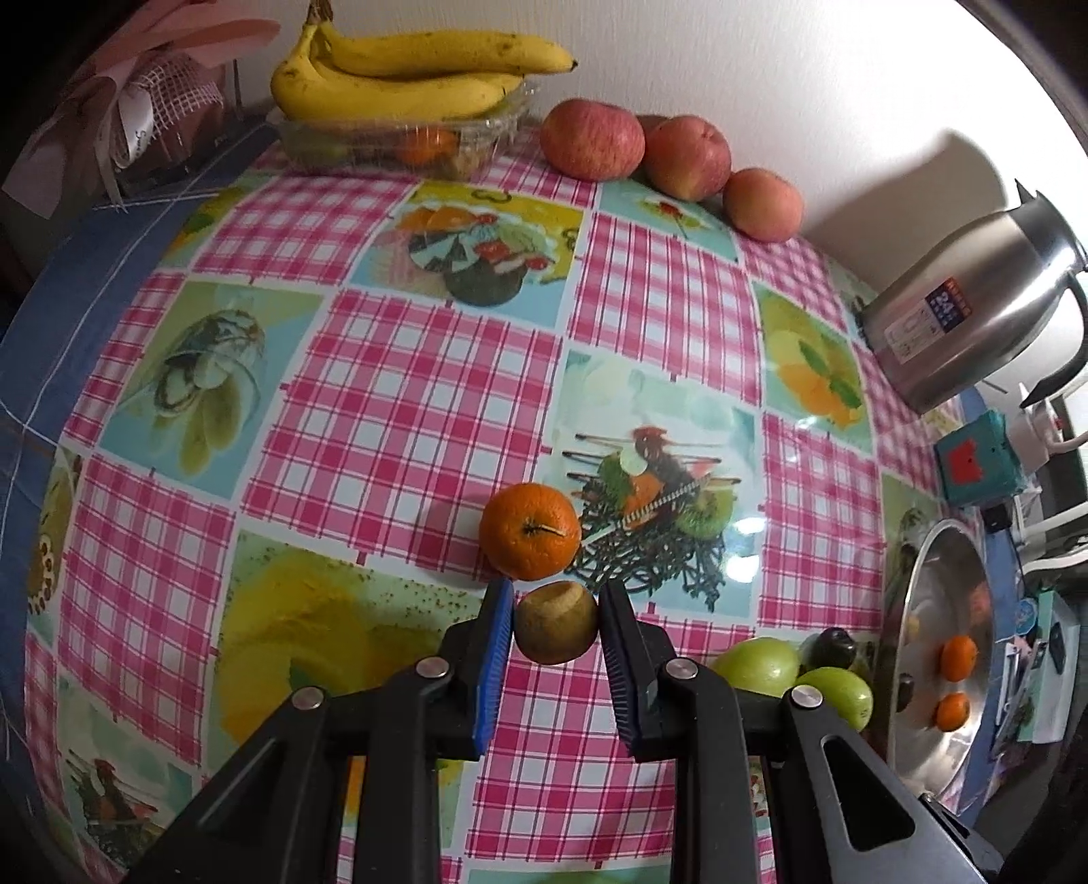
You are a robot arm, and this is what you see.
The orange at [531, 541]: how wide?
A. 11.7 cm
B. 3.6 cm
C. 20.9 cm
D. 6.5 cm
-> B
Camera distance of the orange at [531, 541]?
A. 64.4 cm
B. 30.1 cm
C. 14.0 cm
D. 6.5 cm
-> C
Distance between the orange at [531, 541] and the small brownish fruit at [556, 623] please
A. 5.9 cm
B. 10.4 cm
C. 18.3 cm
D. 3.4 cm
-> D
